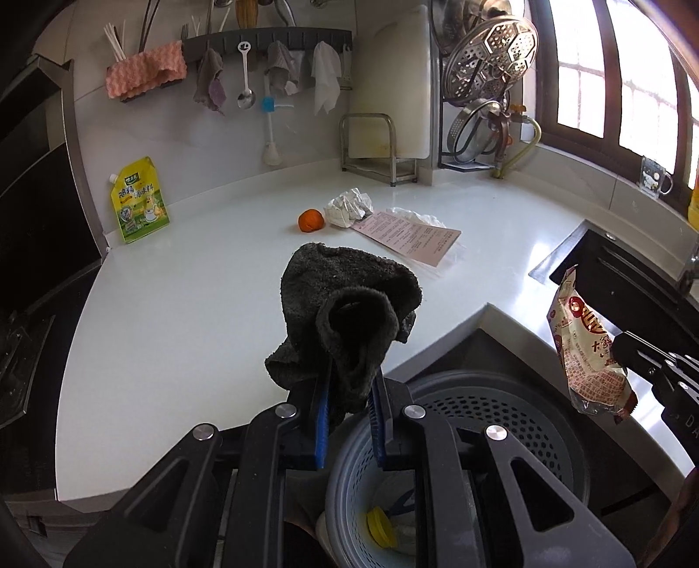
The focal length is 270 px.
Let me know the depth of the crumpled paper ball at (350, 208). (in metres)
It's roughly 0.371 metres from the lens.
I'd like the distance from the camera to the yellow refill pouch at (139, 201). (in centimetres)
44.1 centimetres or so.
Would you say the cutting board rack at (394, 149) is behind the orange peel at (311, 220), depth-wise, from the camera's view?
Yes
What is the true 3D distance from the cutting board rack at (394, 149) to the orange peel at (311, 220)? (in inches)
The distance is about 11.1 inches.
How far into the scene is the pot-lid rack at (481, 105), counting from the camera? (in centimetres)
Roughly 41.2 centimetres from the viewpoint.
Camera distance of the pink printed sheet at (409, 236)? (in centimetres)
The camera is 33.7 centimetres from the pink printed sheet at (409, 236).
